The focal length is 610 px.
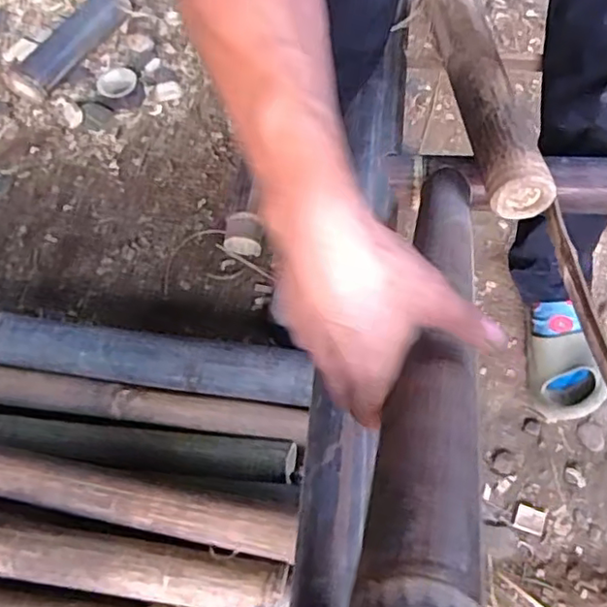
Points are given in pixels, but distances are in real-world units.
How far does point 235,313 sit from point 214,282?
7.3cm

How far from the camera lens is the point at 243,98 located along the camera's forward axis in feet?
0.989

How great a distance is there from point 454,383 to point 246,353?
0.497 metres

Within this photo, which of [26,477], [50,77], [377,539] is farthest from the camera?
[50,77]

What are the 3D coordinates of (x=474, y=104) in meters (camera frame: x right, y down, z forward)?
(0.179, -0.207, 0.595)

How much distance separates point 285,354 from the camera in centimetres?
79.4

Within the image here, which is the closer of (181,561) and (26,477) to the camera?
(181,561)

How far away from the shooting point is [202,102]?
3.907 ft

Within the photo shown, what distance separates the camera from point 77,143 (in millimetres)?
1188

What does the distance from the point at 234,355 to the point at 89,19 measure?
85.0cm

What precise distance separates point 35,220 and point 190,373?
1.609 ft

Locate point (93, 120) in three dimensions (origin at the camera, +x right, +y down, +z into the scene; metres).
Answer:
(-0.382, -0.350, 1.202)

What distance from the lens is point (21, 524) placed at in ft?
2.225

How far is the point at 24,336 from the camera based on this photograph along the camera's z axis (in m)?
0.859

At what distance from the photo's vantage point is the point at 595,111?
612mm

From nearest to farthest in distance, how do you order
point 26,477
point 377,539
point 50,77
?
point 377,539
point 26,477
point 50,77

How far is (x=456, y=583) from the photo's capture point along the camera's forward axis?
9.38 inches

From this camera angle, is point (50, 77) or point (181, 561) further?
point (50, 77)

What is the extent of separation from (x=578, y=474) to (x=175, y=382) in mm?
534

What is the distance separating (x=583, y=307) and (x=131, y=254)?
79.4 cm

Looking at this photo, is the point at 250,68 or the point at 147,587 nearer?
the point at 250,68

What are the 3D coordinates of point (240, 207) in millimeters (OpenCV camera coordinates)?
(-91, -156, 992)

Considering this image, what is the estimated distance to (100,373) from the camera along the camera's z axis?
840mm
